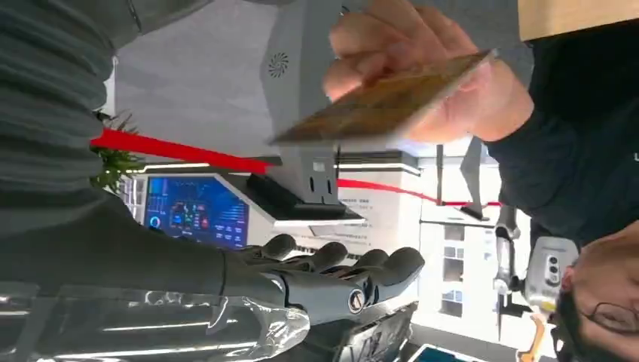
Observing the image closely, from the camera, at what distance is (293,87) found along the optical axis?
115.6 cm

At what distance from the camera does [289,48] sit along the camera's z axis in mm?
1161

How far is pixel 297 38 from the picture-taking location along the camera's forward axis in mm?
1132
